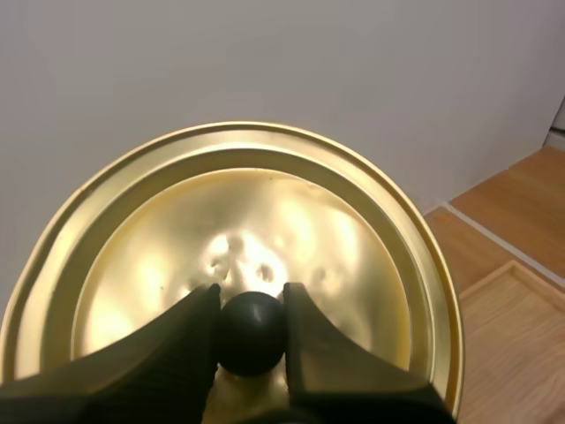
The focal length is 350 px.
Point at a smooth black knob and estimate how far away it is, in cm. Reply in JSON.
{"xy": [250, 333], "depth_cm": 11.2}
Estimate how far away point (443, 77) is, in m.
0.41
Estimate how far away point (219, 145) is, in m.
0.15
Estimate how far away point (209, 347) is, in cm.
10.8
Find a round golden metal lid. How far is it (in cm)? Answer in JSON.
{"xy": [244, 207], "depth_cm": 15.2}
